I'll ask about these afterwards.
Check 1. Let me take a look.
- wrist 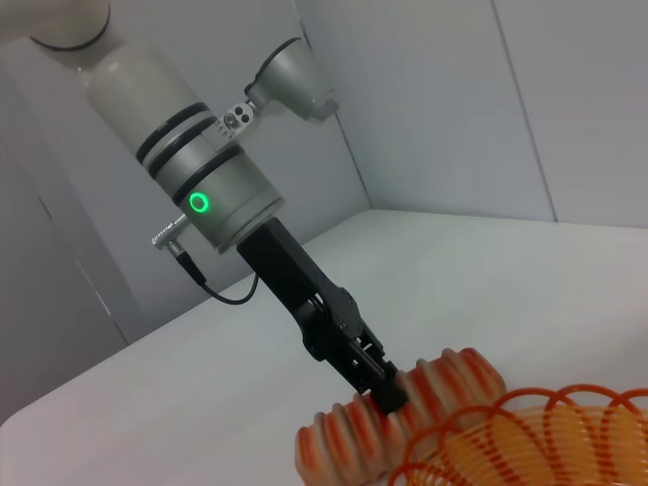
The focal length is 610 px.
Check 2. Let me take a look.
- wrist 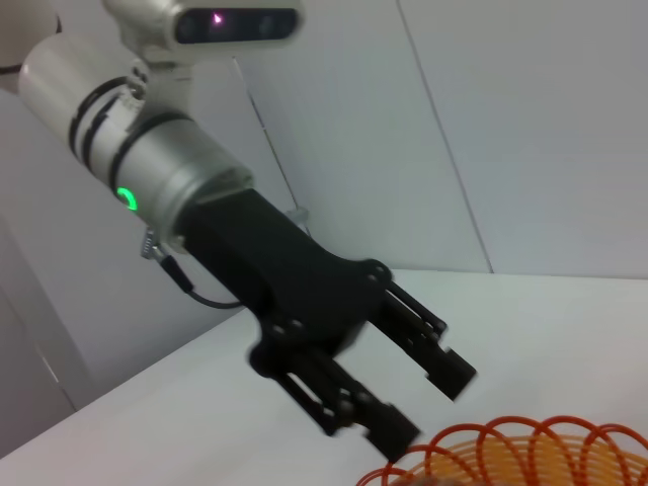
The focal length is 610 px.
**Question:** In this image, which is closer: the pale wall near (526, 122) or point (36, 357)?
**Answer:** The pale wall near (526, 122) is in front.

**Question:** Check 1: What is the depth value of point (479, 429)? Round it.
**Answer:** About 14 inches from the camera.

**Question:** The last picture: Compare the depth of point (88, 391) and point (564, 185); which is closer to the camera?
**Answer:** The closer one is point (564, 185).

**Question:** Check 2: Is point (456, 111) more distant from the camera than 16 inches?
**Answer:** yes

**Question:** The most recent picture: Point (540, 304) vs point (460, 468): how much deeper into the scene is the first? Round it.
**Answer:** 8 inches.

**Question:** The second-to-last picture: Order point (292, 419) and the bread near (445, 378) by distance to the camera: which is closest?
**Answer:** The bread near (445, 378).

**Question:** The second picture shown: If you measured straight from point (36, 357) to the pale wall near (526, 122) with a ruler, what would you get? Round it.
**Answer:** Looks like 31 inches.

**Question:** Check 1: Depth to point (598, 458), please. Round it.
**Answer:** I'd say 13 inches.

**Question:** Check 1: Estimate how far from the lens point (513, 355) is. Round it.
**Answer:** About 18 inches.

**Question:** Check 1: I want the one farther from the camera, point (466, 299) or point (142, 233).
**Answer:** Point (142, 233) is the more distant one.

